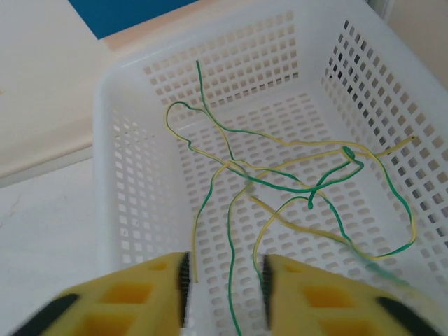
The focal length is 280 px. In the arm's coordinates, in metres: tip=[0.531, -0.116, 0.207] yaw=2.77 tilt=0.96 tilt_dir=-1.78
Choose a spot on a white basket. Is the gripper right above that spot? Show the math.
White basket: pixel (309, 70)
Spot straight below the gripper: (267, 293)
Offset right in the image ≈ 0.065 m
Offset up in the image ≈ 0.236 m
Image right, in the arm's axes = (cos(yaw), sin(yaw)) = (cos(2.77), sin(2.77)) = (-0.932, 0.363)
Image up, in the arm's axes = (-sin(yaw), cos(yaw)) = (-0.363, -0.932)
Move = offset right × image right + offset up × image up = 0.065 × (-0.932, 0.363) + 0.236 × (-0.363, -0.932) = (-0.146, -0.196) m
New position = tip + move = (0.531, -0.116) + (-0.146, -0.196) = (0.385, -0.312) m
Length of the move = √((-0.146)² + (-0.196)²) = 0.244 m
Lined up (within 0.02 m)? 0.244 ≥ 0.02, so no
